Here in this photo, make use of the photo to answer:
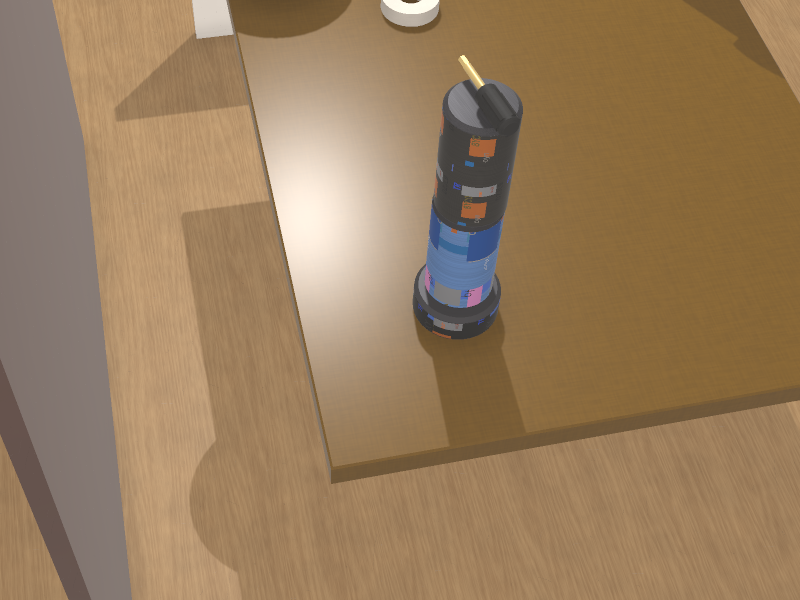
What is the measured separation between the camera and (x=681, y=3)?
5.036 feet

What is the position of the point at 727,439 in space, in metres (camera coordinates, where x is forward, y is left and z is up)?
(1.885, -0.493, -0.210)

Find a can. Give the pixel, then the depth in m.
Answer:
(461, 261), 1.135 m

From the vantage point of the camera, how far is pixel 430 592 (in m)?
1.717

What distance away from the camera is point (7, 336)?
3.033 ft

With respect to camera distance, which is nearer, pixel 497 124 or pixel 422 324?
pixel 497 124

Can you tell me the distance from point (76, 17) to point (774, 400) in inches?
65.12

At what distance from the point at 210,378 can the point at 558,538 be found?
0.575 meters

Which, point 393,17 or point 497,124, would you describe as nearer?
point 497,124

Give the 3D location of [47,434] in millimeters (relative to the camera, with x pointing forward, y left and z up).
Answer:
(1068, 301, -115)

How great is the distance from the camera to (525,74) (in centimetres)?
144.7

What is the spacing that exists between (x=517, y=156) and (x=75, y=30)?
1290 millimetres

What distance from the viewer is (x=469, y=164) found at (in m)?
1.031

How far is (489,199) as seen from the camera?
1.067 meters

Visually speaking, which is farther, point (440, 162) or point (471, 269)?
point (471, 269)

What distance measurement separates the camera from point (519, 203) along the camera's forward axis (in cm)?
132.7

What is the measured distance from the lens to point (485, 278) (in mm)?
1167

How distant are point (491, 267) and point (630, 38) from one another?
47.4 centimetres
